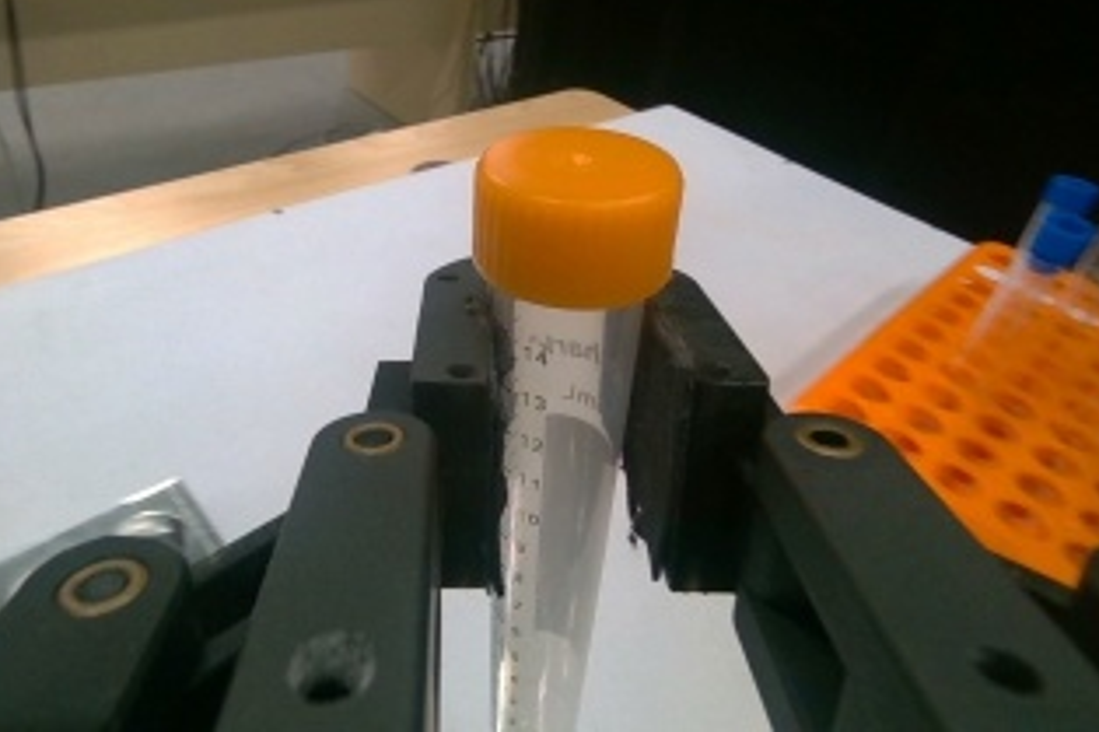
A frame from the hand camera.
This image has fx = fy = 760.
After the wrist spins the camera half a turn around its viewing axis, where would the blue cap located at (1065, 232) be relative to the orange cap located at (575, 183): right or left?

left

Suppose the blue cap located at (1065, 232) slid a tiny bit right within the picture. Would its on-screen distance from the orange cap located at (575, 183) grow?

yes

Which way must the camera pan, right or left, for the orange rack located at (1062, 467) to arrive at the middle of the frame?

right

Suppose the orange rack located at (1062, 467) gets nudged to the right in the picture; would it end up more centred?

no

